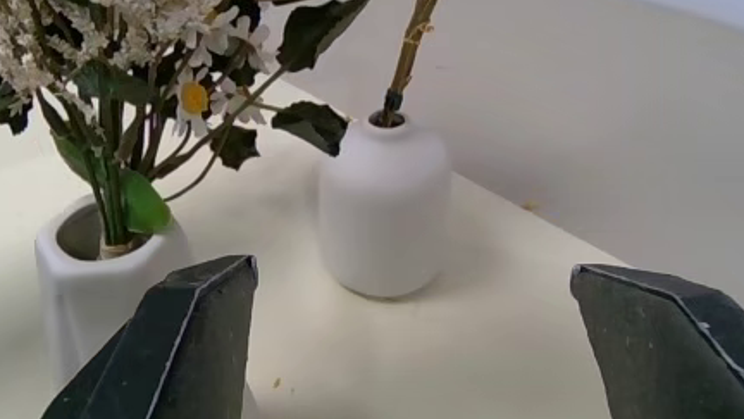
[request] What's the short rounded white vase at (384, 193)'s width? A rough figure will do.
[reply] Maybe 67 mm.
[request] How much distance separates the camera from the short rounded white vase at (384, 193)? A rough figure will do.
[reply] About 339 mm from the camera.
